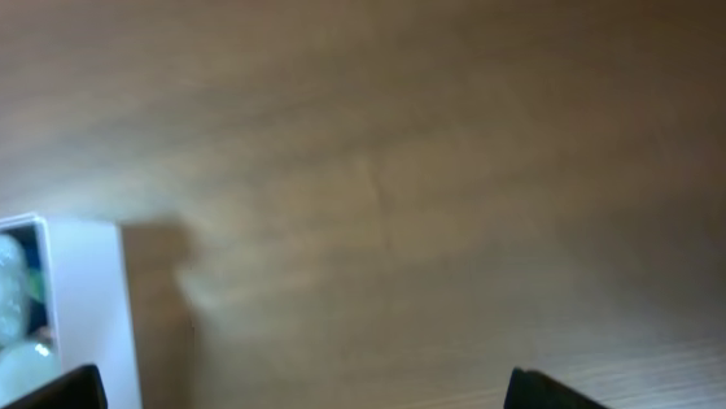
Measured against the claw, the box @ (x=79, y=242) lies left.
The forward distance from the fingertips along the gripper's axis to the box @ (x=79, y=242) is 24 cm.
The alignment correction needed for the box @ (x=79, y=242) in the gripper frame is 20 cm left and 8 cm down.
